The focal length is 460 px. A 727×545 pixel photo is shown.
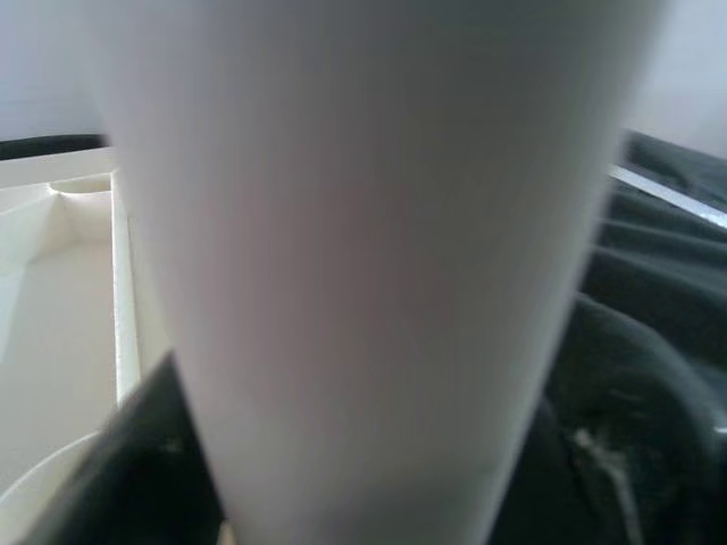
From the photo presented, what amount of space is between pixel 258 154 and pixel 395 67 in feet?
0.055

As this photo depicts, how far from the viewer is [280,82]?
0.153 feet

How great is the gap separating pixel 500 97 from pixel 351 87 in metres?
0.016

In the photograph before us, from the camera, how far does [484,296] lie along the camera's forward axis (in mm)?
61

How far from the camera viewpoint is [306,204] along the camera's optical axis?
0.051 m

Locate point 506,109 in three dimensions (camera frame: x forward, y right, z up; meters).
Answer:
(0.051, 0.016, 0.018)

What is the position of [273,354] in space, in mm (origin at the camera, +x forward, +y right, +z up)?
(58, -12, -11)

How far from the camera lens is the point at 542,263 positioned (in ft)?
0.209

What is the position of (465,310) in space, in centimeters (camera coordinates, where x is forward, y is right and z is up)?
(6.0, 1.3, -0.6)

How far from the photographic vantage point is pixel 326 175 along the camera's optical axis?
0.163ft

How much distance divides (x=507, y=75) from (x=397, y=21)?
0.014 m

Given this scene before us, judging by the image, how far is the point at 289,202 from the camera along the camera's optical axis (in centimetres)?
5.1

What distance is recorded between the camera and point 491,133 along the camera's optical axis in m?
0.051

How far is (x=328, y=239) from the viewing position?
5.2cm

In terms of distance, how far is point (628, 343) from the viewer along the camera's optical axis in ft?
0.205

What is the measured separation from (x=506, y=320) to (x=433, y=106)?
3.2cm
